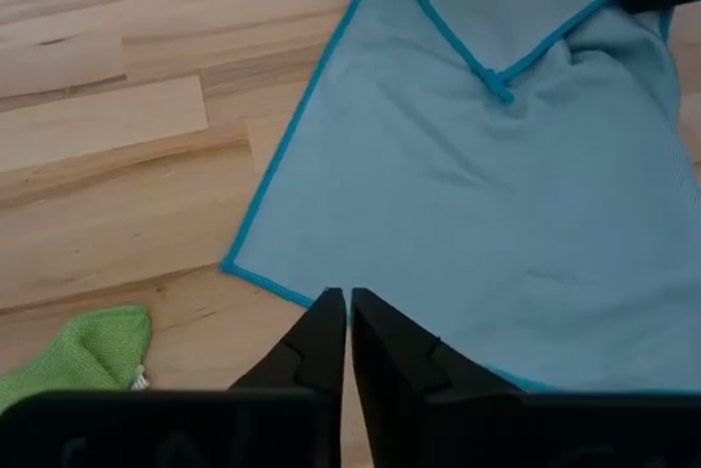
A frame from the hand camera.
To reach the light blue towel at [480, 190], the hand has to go right.
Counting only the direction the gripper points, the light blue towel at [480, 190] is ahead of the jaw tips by 7 inches.
